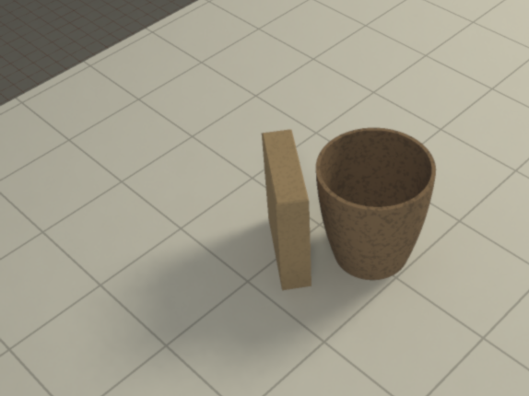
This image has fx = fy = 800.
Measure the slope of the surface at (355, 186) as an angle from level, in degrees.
Approximately 81 deg.

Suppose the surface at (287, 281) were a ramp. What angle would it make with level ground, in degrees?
Approximately 90 deg.

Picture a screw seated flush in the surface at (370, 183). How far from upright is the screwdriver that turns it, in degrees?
Approximately 81 deg.

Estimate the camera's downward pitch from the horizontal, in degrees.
Approximately 46 deg.

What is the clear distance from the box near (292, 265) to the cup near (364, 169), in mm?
Approximately 7 mm.

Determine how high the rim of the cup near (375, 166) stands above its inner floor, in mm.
Approximately 60 mm.

